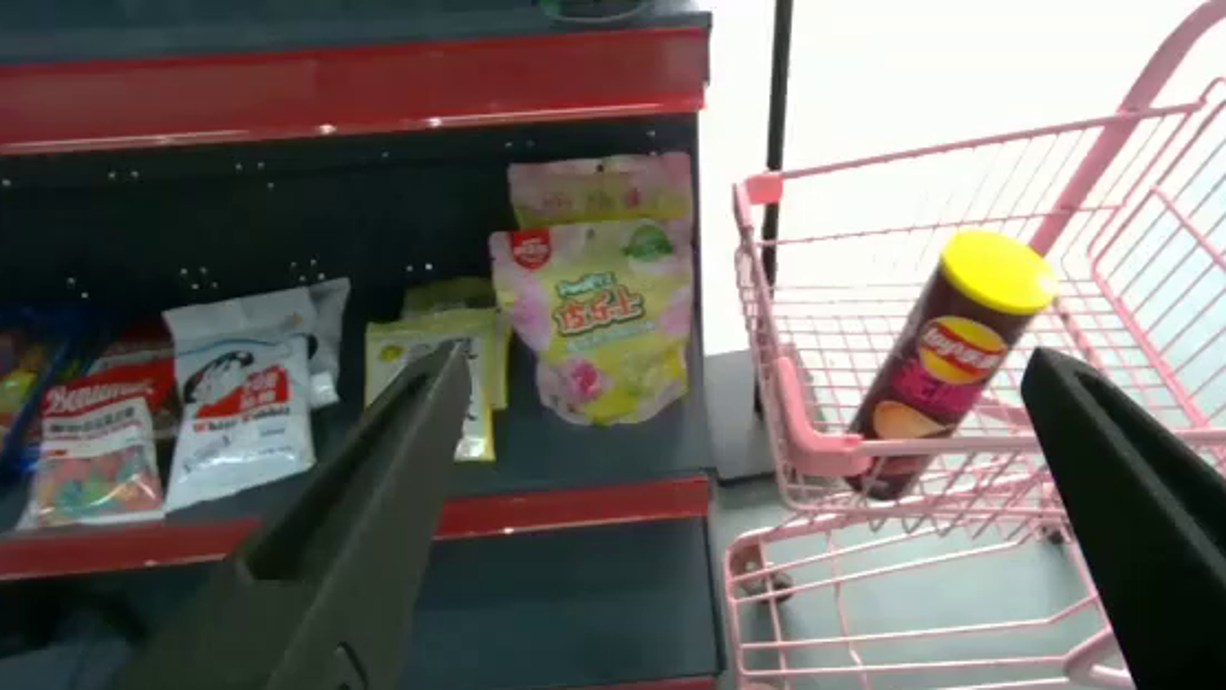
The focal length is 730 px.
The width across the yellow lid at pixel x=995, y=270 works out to 6 centimeters.
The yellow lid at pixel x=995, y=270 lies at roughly 40 centimeters from the camera.
